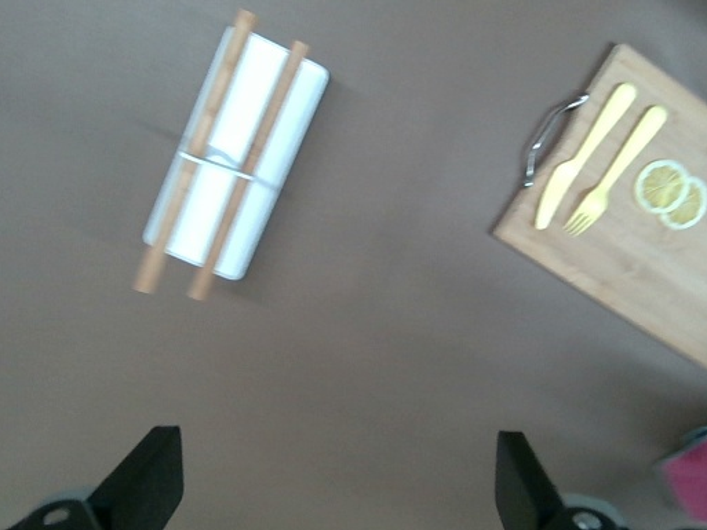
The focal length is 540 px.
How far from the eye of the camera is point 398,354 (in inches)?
24.36

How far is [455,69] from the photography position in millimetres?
550

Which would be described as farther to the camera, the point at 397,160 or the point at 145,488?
the point at 397,160

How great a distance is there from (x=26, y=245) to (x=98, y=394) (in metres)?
0.179

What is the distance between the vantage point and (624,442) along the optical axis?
664 mm

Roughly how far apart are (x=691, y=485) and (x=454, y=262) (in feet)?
1.371

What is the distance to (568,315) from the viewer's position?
2.036 feet

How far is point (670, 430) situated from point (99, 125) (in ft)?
2.487

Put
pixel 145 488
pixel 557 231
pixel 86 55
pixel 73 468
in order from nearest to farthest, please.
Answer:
pixel 145 488 < pixel 86 55 < pixel 557 231 < pixel 73 468

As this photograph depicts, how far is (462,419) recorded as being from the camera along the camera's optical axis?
2.109 feet

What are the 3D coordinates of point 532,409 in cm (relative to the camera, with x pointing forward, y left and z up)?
(64.6, -21.9, -17.7)

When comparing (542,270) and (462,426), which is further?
(462,426)

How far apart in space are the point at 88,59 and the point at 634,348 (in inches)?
26.88

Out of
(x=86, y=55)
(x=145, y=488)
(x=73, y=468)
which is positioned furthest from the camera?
(x=73, y=468)

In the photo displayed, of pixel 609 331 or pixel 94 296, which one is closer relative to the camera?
pixel 94 296

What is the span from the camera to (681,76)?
56.3 centimetres

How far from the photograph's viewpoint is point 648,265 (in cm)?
60.0

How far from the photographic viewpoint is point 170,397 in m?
0.613

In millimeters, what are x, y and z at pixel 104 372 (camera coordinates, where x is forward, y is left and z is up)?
(601, 276, -119)

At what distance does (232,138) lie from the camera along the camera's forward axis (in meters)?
0.484

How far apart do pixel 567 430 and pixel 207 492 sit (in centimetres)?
44.5

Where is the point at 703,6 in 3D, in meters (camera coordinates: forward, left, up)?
(0.548, -0.374, 0.277)

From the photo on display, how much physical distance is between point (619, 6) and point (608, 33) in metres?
0.029
